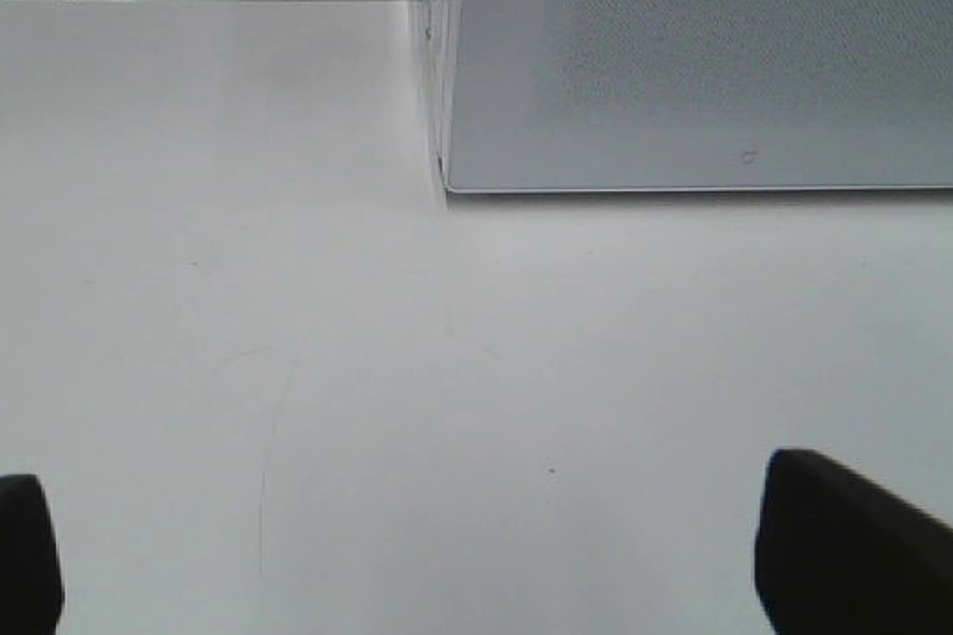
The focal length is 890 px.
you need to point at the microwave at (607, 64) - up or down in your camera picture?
Up
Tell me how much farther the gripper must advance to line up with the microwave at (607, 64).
About 38.2 cm
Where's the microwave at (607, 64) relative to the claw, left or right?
Right
